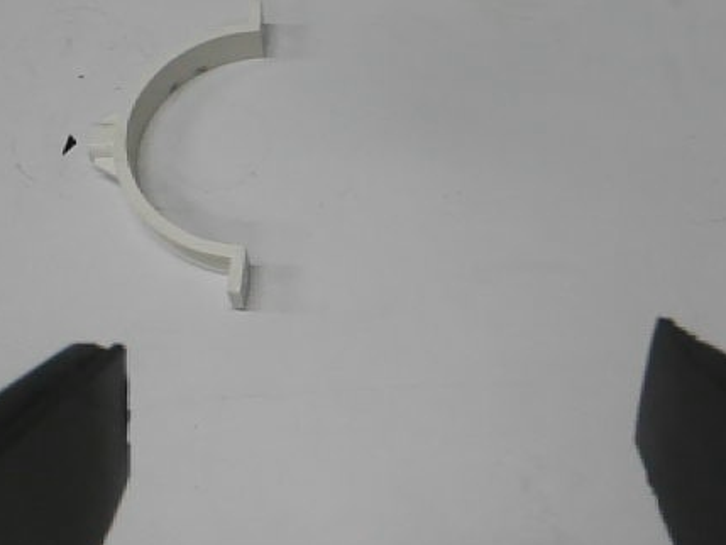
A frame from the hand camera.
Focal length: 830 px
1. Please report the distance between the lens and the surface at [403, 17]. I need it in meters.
0.411 m
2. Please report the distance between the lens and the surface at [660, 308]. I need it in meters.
0.352 m
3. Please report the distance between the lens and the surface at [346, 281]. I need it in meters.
0.357 m
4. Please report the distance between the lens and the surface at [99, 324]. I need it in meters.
0.349 m
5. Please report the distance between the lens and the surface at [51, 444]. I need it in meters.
0.090 m
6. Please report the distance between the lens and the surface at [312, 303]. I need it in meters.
0.354 m
